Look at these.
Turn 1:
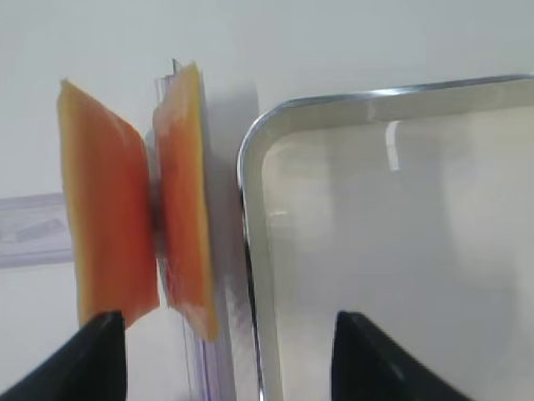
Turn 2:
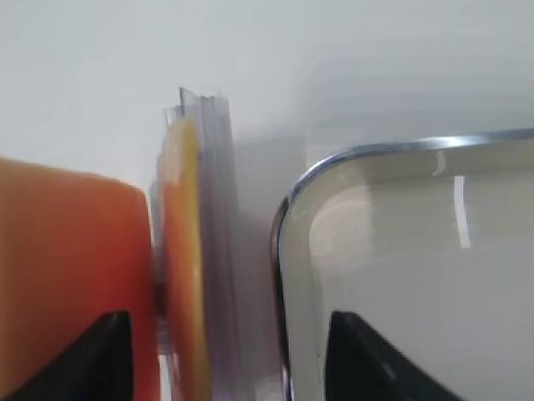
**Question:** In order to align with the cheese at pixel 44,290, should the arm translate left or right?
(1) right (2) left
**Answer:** 2

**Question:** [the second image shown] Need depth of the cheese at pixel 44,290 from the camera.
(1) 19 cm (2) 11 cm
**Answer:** 2

